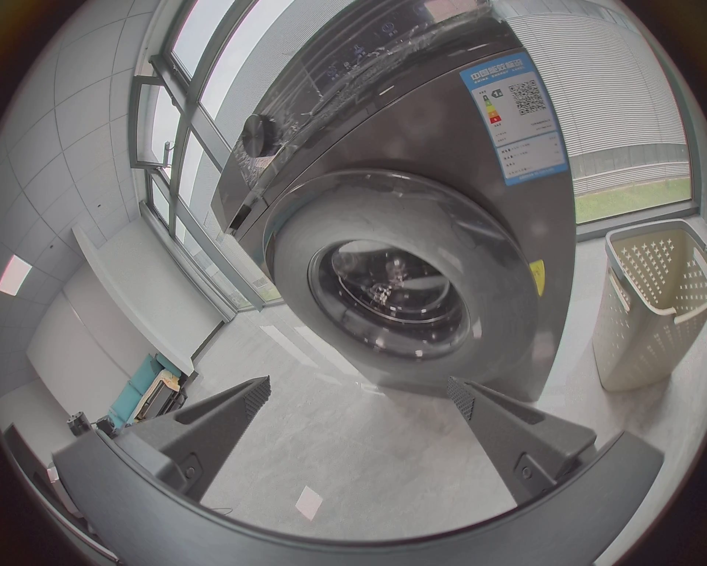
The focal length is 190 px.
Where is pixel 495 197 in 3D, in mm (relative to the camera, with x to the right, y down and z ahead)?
(137, -82, 150)

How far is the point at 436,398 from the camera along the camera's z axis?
0.552 metres

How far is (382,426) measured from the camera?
0.568 m

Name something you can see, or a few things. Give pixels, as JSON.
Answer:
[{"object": "door", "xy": [398, 287]}, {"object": "basket", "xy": [656, 301]}]

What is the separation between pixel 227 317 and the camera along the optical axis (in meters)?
3.518

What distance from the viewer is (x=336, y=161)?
0.196 metres

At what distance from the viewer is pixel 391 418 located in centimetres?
57.6

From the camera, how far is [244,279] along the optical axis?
2.376m

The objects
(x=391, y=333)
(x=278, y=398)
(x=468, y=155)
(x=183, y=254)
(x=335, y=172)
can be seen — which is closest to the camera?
(x=468, y=155)

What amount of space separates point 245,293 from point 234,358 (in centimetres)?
91.2

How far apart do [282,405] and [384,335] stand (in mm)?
850

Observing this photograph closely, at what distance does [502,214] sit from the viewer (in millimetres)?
157

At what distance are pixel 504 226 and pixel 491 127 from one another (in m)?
0.098

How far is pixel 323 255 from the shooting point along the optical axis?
0.335m

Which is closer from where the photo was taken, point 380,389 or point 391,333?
point 391,333

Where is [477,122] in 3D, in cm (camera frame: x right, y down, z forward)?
(10.5, -13.6, 11.4)

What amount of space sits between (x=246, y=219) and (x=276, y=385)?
1.102 metres
